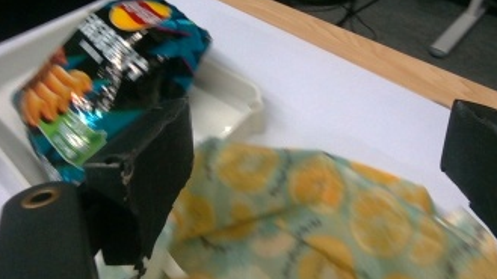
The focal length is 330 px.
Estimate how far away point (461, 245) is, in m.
0.205
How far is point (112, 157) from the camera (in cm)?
6.4
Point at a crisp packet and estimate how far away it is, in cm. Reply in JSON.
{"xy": [124, 64], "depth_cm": 29.9}
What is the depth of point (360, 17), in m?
1.575
